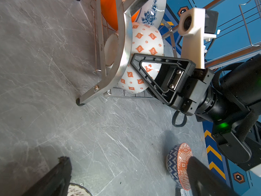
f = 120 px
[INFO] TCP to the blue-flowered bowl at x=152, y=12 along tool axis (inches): 8.5
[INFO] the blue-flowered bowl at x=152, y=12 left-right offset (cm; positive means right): 4.7
